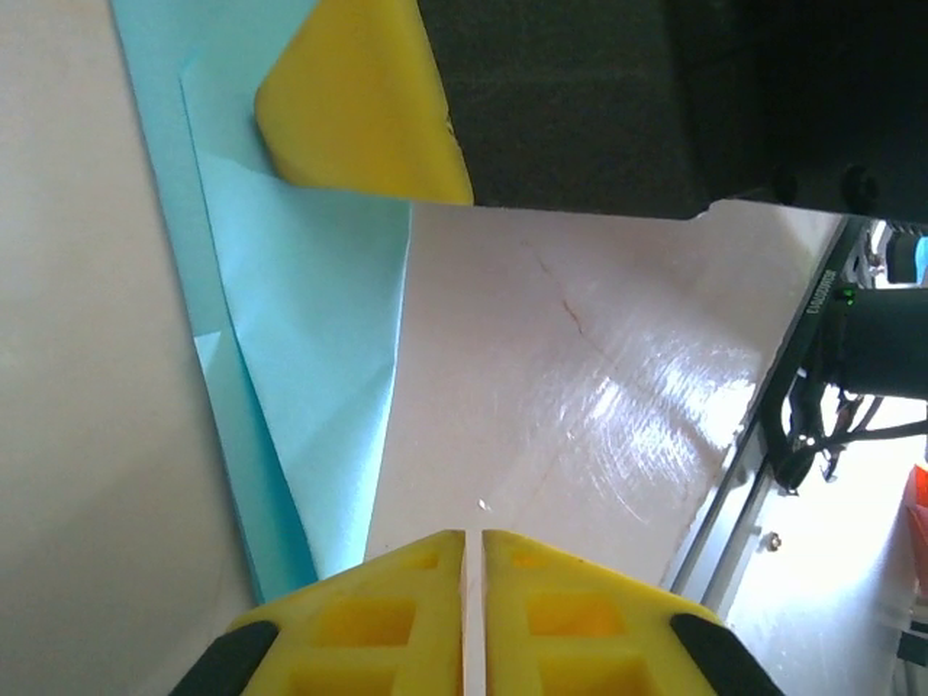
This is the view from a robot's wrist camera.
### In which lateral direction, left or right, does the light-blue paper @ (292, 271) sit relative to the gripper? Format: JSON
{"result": "left"}

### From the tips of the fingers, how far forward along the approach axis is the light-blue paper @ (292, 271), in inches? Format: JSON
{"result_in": 1.2}

